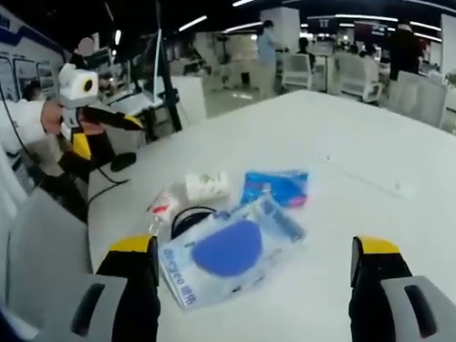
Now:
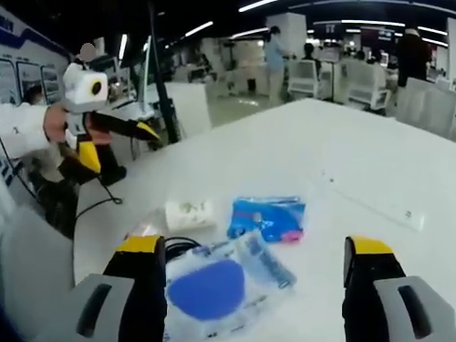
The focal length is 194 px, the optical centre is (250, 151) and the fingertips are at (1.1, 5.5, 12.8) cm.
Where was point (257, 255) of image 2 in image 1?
[271, 215]
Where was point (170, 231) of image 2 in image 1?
[189, 201]
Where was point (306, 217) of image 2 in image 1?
[309, 186]
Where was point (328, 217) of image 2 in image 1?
[328, 186]
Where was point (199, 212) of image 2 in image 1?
[216, 183]
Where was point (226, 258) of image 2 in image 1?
[244, 219]
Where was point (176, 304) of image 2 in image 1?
[200, 264]
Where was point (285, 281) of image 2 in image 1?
[296, 235]
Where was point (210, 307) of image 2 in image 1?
[232, 264]
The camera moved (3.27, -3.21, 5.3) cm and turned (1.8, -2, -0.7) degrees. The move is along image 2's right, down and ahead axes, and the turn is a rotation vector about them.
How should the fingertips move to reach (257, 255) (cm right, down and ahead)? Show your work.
In image 1: (271, 215)
Lens distortion: too large to triangulate
Estimated depth ≈ 23.8 cm
Right of the camera ≈ 1.0 cm
Down from the camera ≈ 14.3 cm
Offset = (right, down, depth) − fingertips = (1.0, 14.3, 23.8) − (1.1, 5.5, 12.8) = (-0.1, 8.8, 11.0) cm
Would the fingertips close on that exact spot? no
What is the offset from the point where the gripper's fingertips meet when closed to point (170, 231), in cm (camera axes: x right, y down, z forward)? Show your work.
In image 1: (189, 201)
Lens distortion: too large to triangulate
Estimated depth ≈ 28.9 cm
Right of the camera ≈ -13.7 cm
Down from the camera ≈ 13.6 cm
Offset = (right, down, depth) − fingertips = (-13.7, 13.6, 28.9) − (1.1, 5.5, 12.8) = (-14.8, 8.1, 16.1) cm
Would the fingertips close on that exact spot? no
